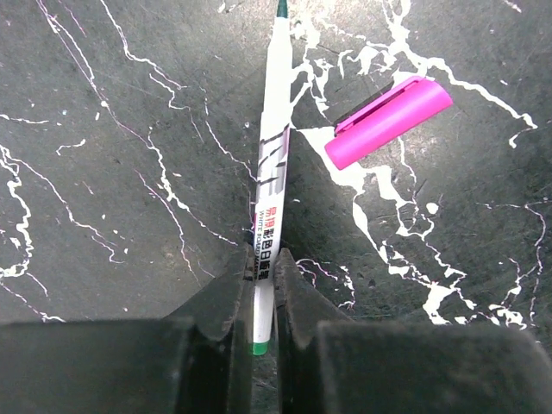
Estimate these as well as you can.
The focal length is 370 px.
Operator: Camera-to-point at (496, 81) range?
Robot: approx. 12.5 cm
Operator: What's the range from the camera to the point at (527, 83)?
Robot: approx. 12.5 cm
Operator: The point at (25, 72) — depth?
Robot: approx. 13.2 cm
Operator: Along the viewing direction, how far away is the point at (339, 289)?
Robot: approx. 15.5 cm
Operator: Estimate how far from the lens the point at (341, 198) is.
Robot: approx. 14.2 cm
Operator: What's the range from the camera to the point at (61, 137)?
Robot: approx. 13.9 cm
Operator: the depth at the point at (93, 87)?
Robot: approx. 13.3 cm
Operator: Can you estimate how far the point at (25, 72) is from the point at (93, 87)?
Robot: approx. 2.5 cm
